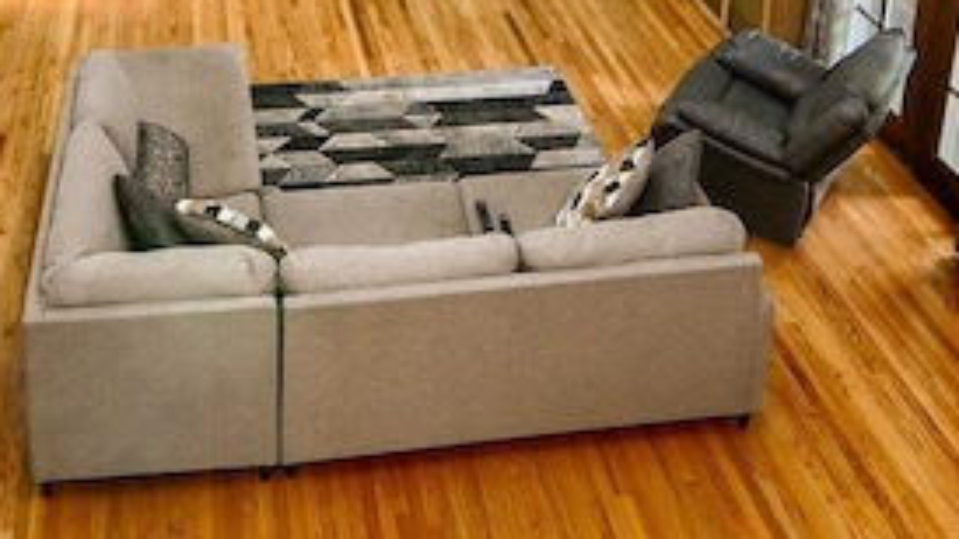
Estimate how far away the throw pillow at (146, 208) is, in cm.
538.7
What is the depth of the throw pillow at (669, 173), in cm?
573.8
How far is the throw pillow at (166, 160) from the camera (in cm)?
611.7
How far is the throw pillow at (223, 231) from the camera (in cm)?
535.5
